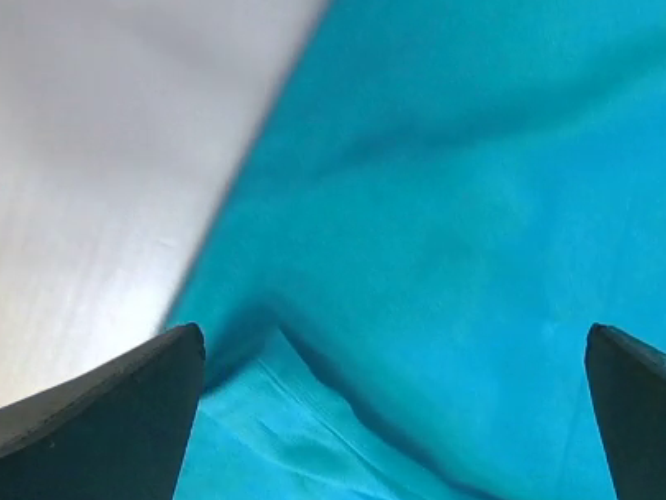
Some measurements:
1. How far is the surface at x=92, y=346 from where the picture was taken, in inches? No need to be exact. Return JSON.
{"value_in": 8}
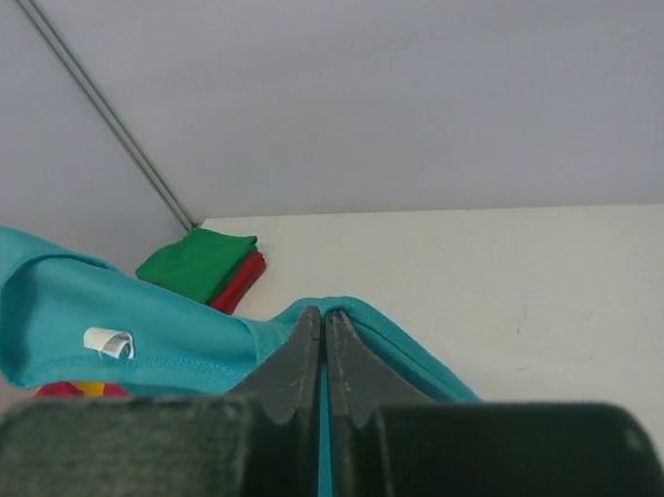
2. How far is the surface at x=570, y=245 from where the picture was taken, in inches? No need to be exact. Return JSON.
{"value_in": 31}
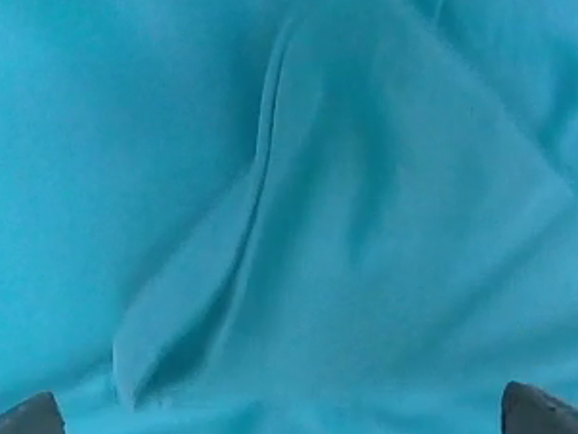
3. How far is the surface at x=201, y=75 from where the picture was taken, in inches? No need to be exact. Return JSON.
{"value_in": 9}
